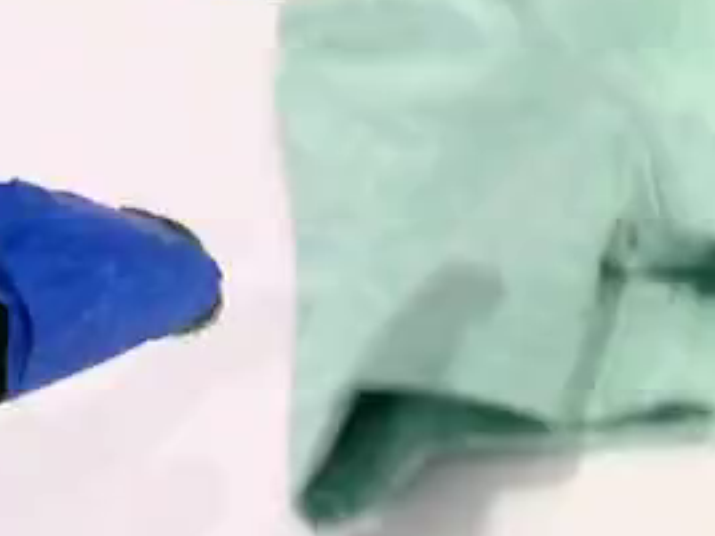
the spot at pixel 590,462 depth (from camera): 158 millimetres
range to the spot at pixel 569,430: 160 millimetres
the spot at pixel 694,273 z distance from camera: 160 millimetres
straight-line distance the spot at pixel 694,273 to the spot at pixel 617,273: 11 millimetres
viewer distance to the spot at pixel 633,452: 155 millimetres
